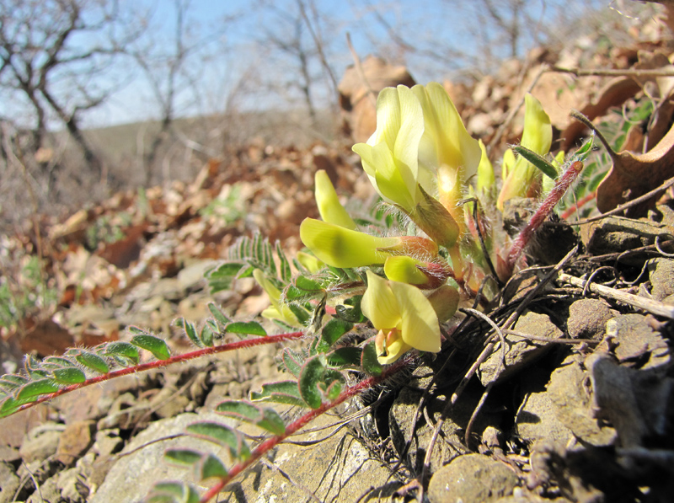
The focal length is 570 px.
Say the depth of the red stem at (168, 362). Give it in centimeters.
9.9 cm
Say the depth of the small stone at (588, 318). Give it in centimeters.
8.6 cm
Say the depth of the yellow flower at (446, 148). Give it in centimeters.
10.4 cm
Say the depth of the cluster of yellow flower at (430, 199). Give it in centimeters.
9.5 cm
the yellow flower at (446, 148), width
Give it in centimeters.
1.1 cm
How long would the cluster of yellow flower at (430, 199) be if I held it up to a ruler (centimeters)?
5.1 cm
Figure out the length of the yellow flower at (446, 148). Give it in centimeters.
2.7 cm
